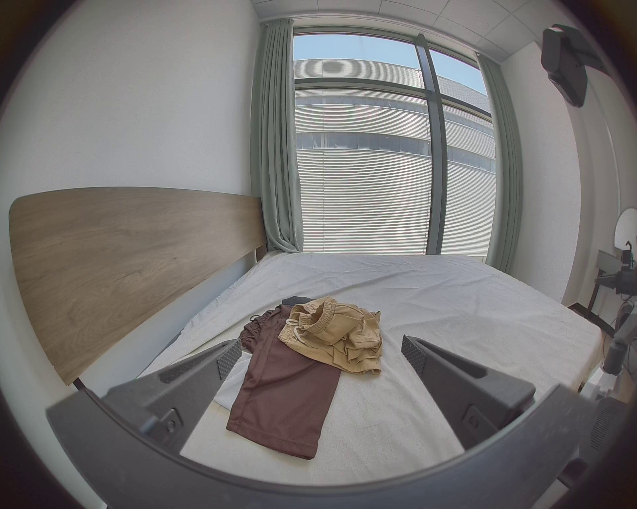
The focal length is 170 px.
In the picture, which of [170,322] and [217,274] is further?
[217,274]

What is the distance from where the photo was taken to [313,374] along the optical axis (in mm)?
357

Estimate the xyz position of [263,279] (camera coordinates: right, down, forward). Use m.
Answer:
(-0.299, 0.136, 0.922)

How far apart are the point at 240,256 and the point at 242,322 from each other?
0.554 m

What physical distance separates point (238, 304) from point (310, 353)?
0.414 m

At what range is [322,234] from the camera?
5.071ft

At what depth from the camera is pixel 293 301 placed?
24.61 inches

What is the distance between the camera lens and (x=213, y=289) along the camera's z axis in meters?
0.756

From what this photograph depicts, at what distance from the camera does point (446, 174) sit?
1264 millimetres

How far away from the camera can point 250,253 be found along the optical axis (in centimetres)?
122.8

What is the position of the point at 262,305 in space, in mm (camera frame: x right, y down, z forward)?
(-222, 207, 666)

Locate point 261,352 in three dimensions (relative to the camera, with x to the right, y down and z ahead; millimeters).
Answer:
(-136, 240, 377)

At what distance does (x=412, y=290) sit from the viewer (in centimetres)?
78.6

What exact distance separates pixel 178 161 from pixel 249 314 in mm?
691

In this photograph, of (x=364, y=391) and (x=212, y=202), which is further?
(x=212, y=202)

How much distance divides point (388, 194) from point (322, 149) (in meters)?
0.711

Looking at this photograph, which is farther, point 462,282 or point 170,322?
point 462,282

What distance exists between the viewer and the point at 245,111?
105.1 cm

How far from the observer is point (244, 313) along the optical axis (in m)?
0.601

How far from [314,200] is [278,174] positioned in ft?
1.228

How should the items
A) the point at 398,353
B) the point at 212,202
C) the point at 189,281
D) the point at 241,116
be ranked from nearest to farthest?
the point at 398,353 < the point at 189,281 < the point at 212,202 < the point at 241,116

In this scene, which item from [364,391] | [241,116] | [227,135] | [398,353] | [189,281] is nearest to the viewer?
[364,391]

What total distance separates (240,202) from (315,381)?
1.057 m
